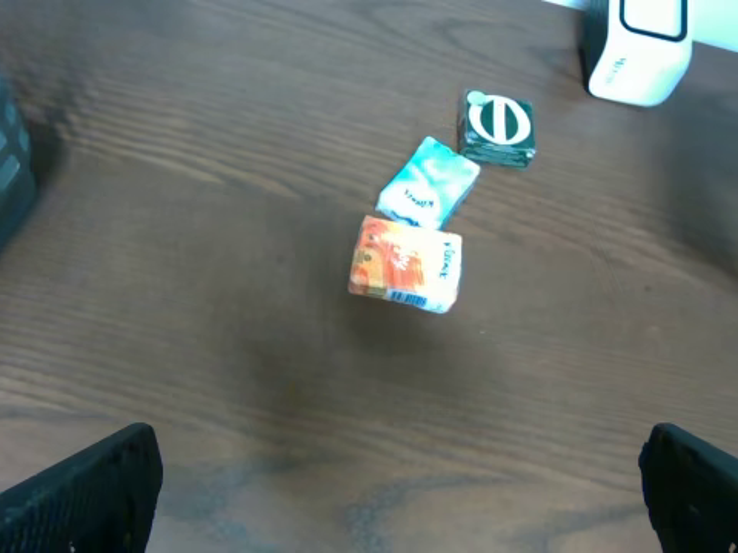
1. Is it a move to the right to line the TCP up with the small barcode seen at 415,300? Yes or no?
Yes.
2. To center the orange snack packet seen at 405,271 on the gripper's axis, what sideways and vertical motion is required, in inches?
0.2 in to the right, 2.9 in down.
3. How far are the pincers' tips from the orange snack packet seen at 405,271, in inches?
9.9 in.
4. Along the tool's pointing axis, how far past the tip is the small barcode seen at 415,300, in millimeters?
234 mm.
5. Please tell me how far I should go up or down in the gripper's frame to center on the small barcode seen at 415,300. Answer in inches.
3.7 in down.
